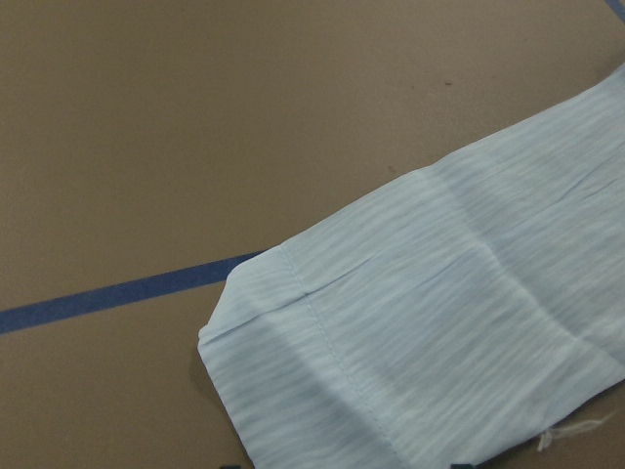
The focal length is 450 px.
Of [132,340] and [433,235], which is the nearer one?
[132,340]

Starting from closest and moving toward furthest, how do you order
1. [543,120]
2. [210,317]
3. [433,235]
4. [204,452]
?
[204,452]
[210,317]
[433,235]
[543,120]

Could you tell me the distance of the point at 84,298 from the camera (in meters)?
0.189

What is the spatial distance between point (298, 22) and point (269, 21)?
0.018 metres

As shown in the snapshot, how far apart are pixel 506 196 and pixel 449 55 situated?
100 millimetres

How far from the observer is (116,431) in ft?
0.547

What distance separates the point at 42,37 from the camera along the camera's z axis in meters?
0.256

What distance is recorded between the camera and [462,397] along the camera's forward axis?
0.177m

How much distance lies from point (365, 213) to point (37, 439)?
0.521 feet

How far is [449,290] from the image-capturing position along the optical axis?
0.650 ft

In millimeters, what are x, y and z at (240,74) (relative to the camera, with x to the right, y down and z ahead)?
(-40, -90, 251)

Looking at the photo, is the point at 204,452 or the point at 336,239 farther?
the point at 336,239

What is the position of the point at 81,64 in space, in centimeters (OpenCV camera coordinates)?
(-12.7, -9.4, 24.8)

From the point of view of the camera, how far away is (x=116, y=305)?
7.41 inches

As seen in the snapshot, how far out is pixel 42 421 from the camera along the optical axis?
167 mm

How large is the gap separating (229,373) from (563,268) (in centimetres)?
15.5

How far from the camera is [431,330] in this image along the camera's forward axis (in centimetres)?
18.9

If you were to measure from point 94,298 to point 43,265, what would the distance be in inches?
1.11

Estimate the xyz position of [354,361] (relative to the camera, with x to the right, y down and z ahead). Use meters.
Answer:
(0.016, 0.049, 0.181)

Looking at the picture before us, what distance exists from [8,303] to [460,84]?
0.815 feet

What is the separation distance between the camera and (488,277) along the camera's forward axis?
20.2 centimetres

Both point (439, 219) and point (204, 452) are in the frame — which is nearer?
point (204, 452)

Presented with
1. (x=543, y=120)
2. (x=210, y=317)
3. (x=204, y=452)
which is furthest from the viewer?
(x=543, y=120)
